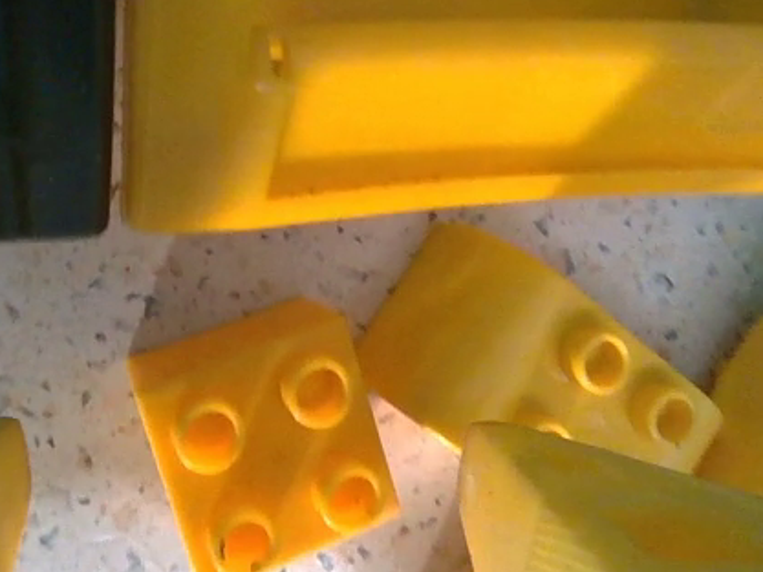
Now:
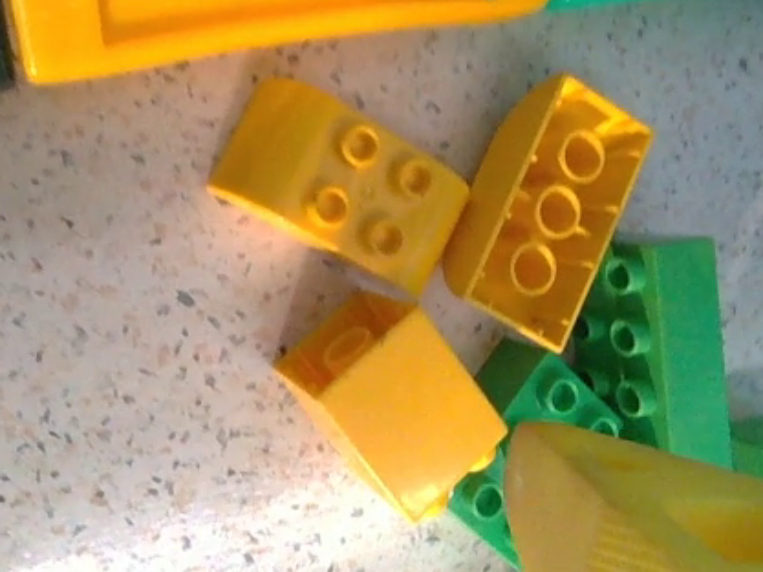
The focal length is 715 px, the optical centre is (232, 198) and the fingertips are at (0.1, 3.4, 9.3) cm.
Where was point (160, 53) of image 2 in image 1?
[338, 207]
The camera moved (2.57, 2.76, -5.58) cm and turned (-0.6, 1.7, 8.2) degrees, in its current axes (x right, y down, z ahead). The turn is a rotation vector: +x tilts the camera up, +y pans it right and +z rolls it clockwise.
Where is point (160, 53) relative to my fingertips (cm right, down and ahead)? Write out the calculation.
In image 1: (338, 207)
Lens distortion: small
Corrected for the turn = (338, 207) rotated by (0.6, -1.7, -8.2) degrees = (316, 186)
Shift in x = 316 - 160 = 156 px
Pixels from centre = 316 - 232 = 84 px
Depth = (focal length · move right - pixels from centre · move ahead) / shift = (715 · 2.57 - 84 · (-5.58)) / 156 = (1837.55 - (-468.72)) / 156 = 2306.27 / 156 = 14.8 cm
Right of the camera = (x - centre x) · depth / focal length = (160 - 232) · 14.8 / 715 = -1.5 cm
Down from the camera = (y - centre y) · depth / focal length = (53 - 198) · 14.8 / 715 = -3.0 cm
Offset = (right, down, depth) - fingertips = (-1.5, -3.0, 14.8) - (0.1, 3.4, 9.3) = (-1.6, -6.4, 5.5) cm
Between the fingers? no
